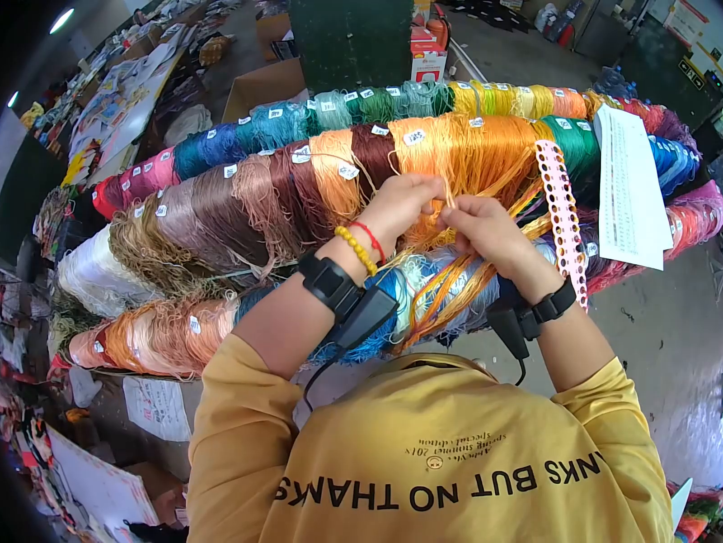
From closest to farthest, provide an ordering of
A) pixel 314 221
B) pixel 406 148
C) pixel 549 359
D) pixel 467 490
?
1. pixel 467 490
2. pixel 549 359
3. pixel 406 148
4. pixel 314 221

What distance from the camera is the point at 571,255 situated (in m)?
0.32

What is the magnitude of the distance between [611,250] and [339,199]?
0.45m

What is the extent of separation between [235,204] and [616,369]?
0.51 m

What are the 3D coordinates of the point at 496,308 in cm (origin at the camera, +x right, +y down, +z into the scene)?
(13.9, 3.8, 26.3)

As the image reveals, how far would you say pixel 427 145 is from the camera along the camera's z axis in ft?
1.05

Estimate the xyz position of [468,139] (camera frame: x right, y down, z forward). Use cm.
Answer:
(14.0, -18.0, 32.7)

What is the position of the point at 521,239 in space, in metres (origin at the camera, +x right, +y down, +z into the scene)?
(0.158, -0.033, 0.243)

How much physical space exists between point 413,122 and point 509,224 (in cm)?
18.7

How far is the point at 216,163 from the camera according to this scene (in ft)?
1.57

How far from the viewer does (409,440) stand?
0.632 feet

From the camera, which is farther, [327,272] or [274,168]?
[274,168]

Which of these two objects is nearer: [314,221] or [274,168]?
[274,168]

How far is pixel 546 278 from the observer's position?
229 millimetres

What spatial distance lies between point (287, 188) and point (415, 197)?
0.573 ft

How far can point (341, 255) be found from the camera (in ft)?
0.85

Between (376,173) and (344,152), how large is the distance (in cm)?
5.0

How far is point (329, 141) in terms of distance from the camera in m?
0.33

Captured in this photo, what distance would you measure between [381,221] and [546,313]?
0.19 m

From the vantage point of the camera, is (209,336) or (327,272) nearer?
(327,272)

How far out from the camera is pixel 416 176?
11.91 inches

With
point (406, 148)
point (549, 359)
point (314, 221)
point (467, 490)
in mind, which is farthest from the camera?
point (314, 221)

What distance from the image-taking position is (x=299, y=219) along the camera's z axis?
0.42 m
